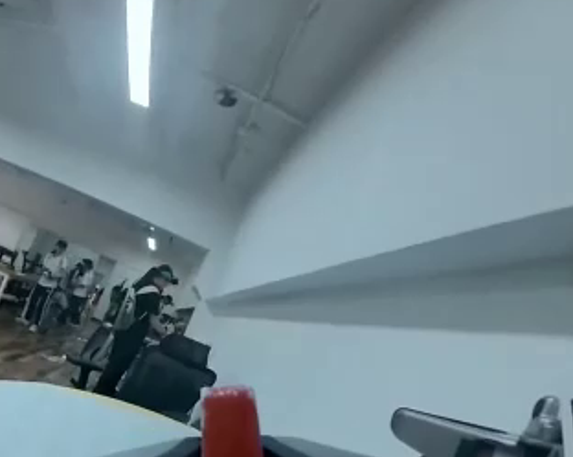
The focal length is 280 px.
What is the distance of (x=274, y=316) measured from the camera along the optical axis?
160.9 centimetres

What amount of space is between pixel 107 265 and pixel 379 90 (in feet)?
14.973

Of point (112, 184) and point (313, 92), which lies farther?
point (112, 184)

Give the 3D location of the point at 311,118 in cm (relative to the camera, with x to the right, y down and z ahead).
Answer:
(24.7, -102.6, 268.7)

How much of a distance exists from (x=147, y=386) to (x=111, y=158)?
127.44 inches

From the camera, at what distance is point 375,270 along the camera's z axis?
36.50 inches

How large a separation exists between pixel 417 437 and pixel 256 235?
7.495ft

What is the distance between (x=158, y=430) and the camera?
0.668 m

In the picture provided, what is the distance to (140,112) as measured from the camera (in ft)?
10.561

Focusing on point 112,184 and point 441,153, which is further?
point 112,184

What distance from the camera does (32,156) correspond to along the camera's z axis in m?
2.902

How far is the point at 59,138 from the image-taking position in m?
3.134

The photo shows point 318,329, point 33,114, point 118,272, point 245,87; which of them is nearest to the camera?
point 318,329

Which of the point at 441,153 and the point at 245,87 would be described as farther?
the point at 245,87

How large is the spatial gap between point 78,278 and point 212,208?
251.8 cm

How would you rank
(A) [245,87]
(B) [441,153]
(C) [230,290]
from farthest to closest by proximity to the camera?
1. (A) [245,87]
2. (C) [230,290]
3. (B) [441,153]

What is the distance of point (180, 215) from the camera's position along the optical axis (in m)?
3.616

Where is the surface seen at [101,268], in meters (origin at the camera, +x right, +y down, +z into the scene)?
(-3.125, 0.558, 4.047)

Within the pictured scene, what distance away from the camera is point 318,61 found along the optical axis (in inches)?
85.84

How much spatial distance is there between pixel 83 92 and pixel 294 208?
11.089 feet

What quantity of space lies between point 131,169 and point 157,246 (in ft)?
5.287

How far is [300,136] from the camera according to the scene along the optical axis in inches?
111.23

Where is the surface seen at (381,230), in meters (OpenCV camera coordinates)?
(0.287, -0.001, 0.872)
